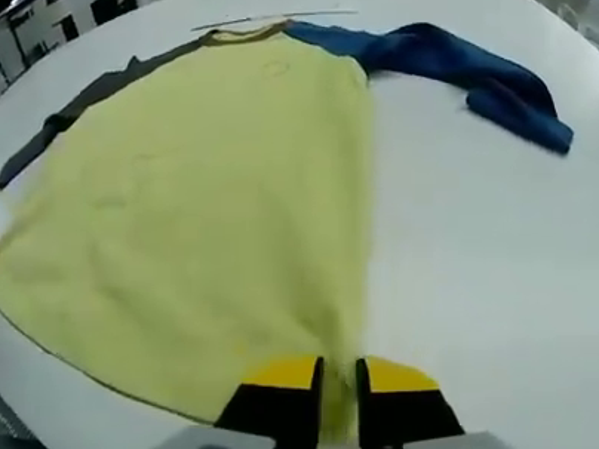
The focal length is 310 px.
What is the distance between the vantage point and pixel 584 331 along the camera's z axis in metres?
0.097

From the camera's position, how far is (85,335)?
14.4 cm

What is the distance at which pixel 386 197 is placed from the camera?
0.547ft

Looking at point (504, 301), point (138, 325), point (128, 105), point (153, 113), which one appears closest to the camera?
point (504, 301)

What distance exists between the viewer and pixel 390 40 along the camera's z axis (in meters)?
0.250

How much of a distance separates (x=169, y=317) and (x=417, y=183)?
153 millimetres

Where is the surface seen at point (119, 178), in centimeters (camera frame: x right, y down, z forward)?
(-14.6, -3.5, 22.1)

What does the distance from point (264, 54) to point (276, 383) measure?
31.8 centimetres

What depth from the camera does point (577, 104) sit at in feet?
0.642

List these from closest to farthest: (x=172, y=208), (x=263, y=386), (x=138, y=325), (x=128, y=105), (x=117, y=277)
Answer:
(x=263, y=386), (x=138, y=325), (x=117, y=277), (x=172, y=208), (x=128, y=105)

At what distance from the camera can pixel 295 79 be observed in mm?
254

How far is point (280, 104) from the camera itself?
0.770 ft

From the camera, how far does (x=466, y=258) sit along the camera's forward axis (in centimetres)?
13.6

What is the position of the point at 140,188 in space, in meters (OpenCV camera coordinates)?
(-0.117, -0.025, 0.207)

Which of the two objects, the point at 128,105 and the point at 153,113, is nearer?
the point at 153,113

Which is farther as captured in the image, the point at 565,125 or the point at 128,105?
the point at 128,105

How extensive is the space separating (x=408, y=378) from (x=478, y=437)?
0.118 ft

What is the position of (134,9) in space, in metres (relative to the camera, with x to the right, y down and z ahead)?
(-1.464, -1.765, 1.903)

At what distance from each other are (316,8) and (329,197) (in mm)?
414

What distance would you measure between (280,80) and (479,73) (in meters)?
0.174

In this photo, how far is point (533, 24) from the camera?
336mm

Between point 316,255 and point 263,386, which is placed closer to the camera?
point 263,386

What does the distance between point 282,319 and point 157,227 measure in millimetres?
101
